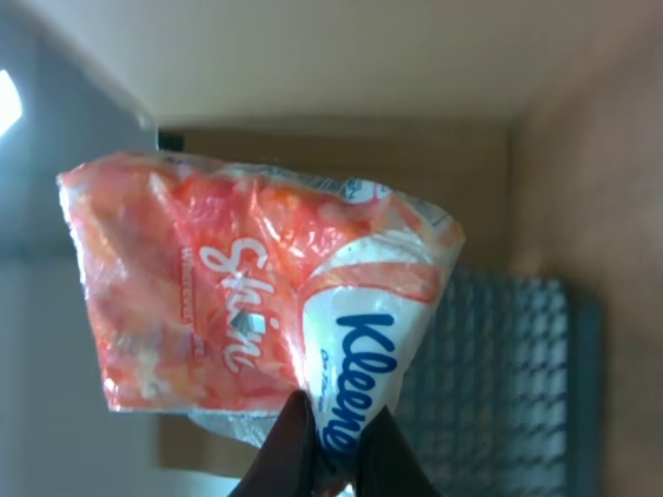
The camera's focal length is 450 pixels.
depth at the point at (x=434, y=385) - 0.518 m.
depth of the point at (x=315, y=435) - 0.079 m.
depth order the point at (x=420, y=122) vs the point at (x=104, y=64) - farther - The point at (x=420, y=122).
